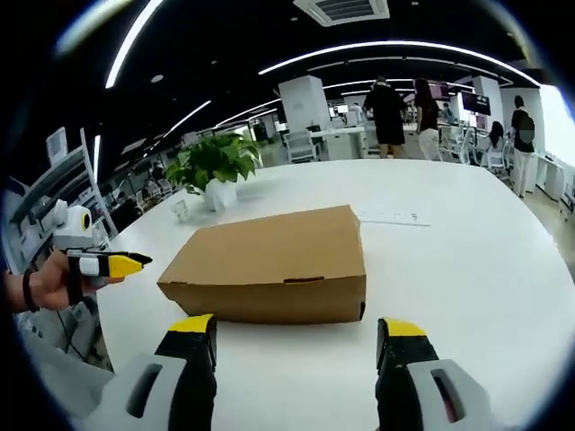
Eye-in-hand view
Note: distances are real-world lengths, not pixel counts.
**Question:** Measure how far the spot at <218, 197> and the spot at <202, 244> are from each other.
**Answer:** 43.9 centimeters.

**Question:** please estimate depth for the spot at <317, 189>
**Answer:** 64.0 centimeters.

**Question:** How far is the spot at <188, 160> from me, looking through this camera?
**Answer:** 52.3 centimeters.

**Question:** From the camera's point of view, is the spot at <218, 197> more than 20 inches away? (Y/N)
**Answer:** Y.

